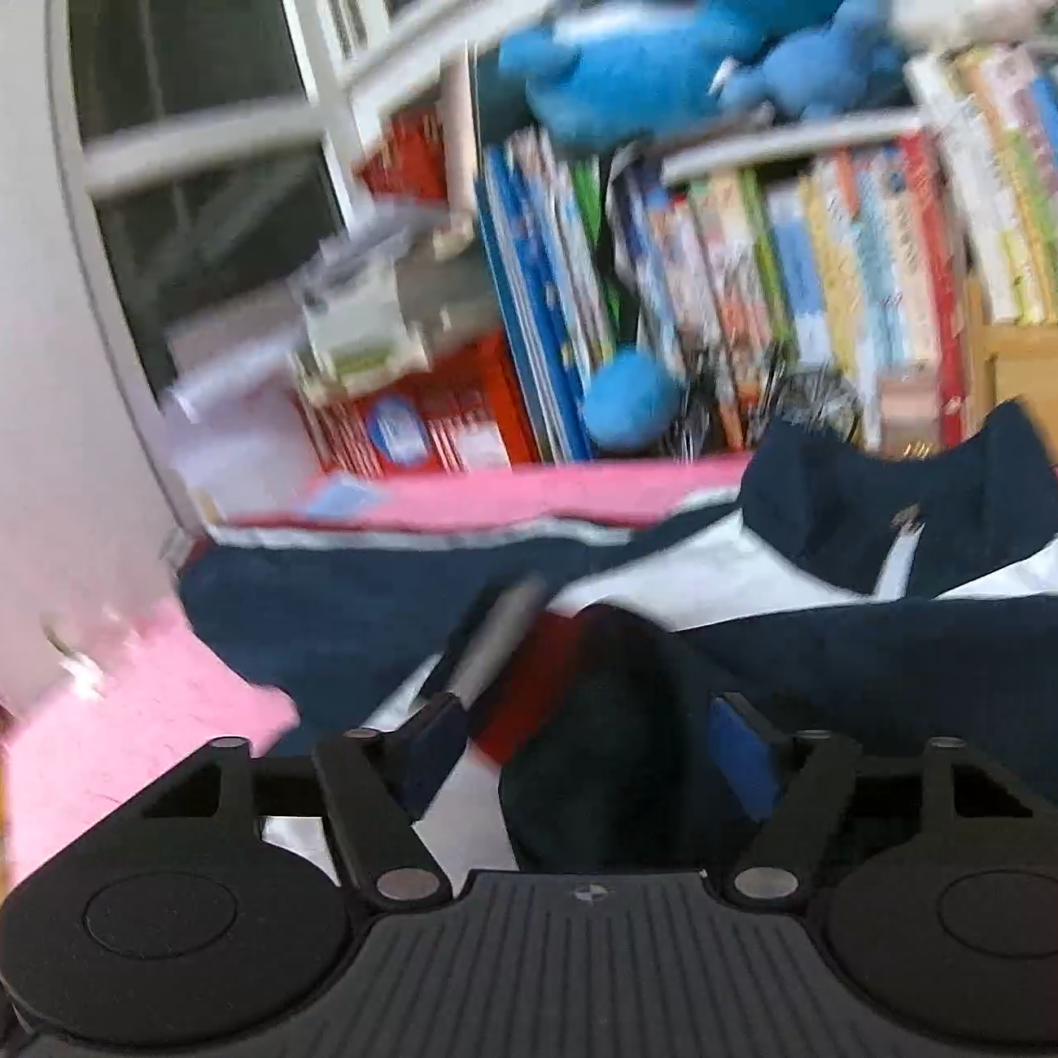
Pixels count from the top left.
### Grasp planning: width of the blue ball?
Approx. 78 millimetres

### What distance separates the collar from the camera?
Approx. 315 millimetres

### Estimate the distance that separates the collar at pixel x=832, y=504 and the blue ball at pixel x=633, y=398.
Approx. 179 millimetres

